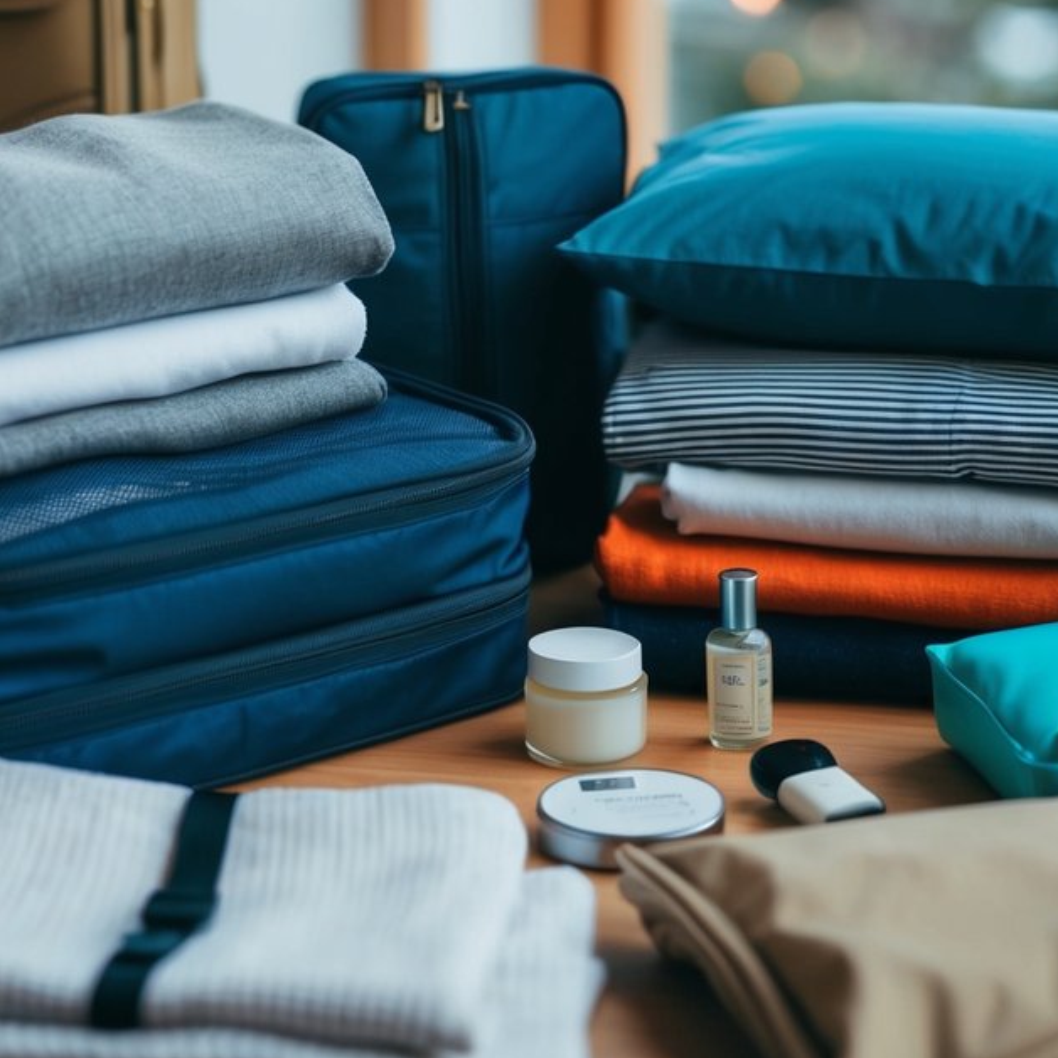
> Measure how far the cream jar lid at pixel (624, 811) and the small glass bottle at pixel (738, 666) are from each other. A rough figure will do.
Approx. 0.1 metres.
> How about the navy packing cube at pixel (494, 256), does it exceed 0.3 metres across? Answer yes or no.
No.
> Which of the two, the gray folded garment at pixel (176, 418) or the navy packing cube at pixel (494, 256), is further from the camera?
The navy packing cube.
